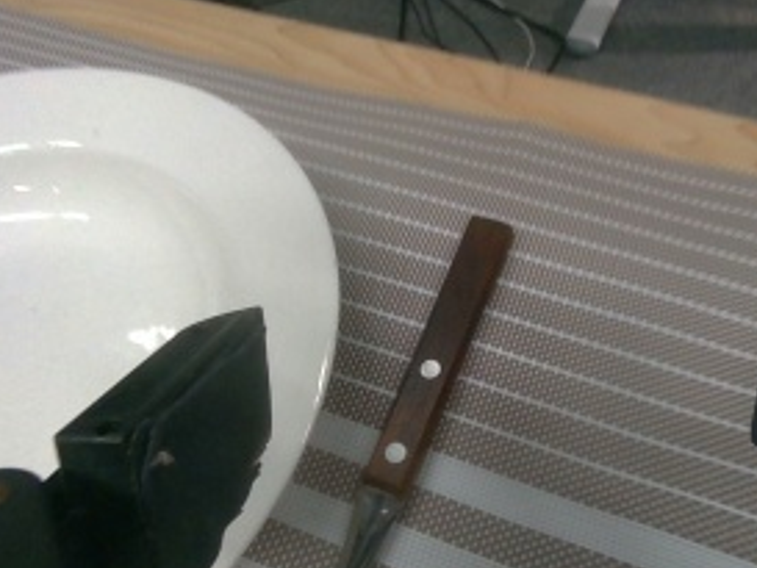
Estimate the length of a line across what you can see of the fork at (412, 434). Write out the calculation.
Real span ≈ 1.3 cm
Opposite edges: (384, 423), (428, 441)
Span in the image = √((428 − 384)² + (441 − 423)²) = 48 px
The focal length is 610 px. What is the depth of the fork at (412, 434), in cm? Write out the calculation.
Distance from the camera = focal length × real span ÷ span in the image = 610 × 1.3 ÷ 48 = 16.5 cm
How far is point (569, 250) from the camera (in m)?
0.213
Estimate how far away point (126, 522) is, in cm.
6.2
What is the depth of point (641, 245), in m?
0.215
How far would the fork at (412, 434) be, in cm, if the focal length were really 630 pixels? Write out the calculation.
Distance from the camera = focal length × real span ÷ span in the image = 630 × 1.3 ÷ 48 = 17.1 cm
